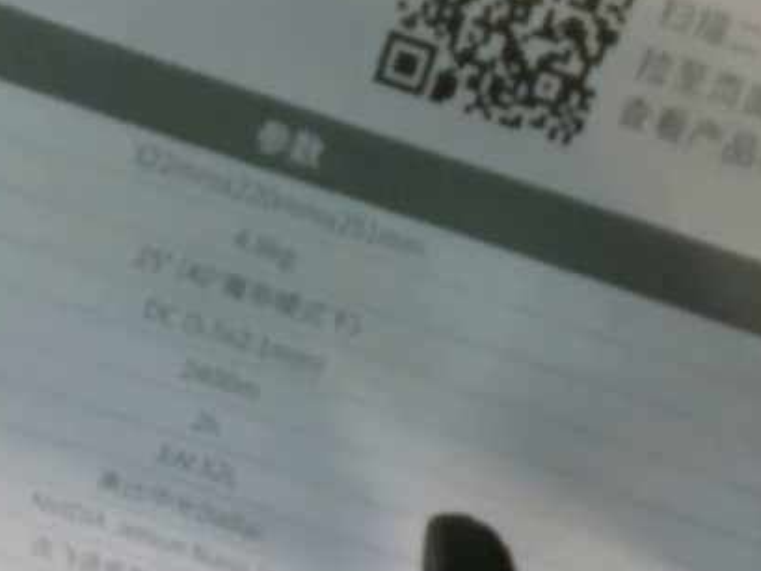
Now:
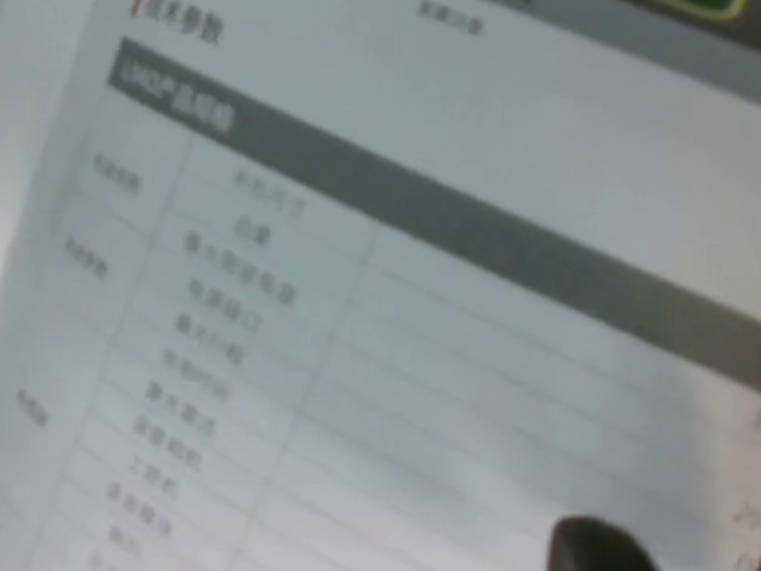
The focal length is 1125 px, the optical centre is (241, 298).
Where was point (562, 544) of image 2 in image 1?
on the gripper
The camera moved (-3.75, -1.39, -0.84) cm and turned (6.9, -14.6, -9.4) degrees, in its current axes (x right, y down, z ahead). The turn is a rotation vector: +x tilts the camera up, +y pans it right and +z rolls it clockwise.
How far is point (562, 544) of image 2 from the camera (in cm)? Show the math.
Match in image 1: it moves with the camera, so can't triangulate
Depth by eye ≈ 10.8 cm
